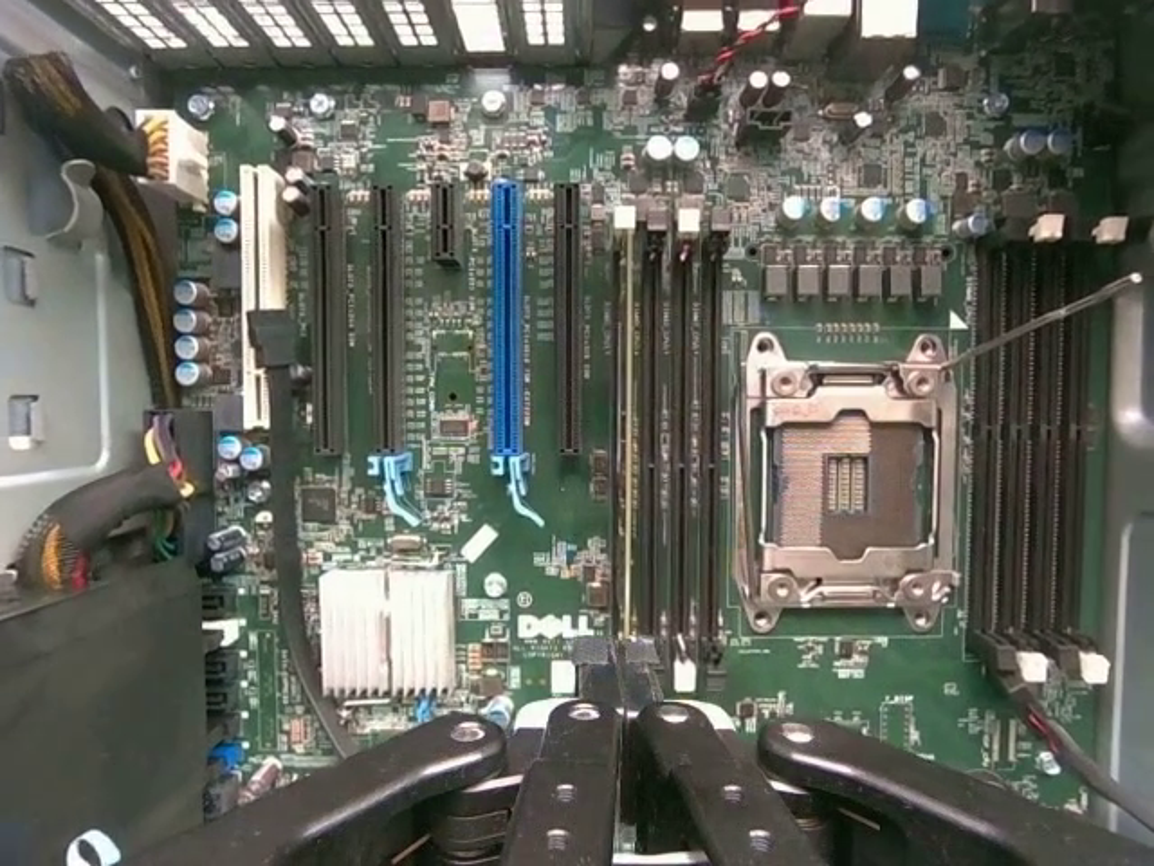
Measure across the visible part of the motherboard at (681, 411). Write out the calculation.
Physical span ≈ 31.2 cm
Edge pixels: (211, 408), (1098, 414)
Apparent span = √((1098 - 211)² + (414 - 408)²) = 887 px
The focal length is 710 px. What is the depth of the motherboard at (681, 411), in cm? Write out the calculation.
Distance = focal length × physical span / apparent span = 710 × 31.2 / 887 = 25.0 cm
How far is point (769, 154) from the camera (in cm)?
24.4
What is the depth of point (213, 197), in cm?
24.6
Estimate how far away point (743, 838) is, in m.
0.076
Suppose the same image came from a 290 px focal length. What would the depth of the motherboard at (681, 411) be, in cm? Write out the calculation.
Distance = focal length × physical span / apparent span = 290 × 31.2 / 887 = 10.2 cm
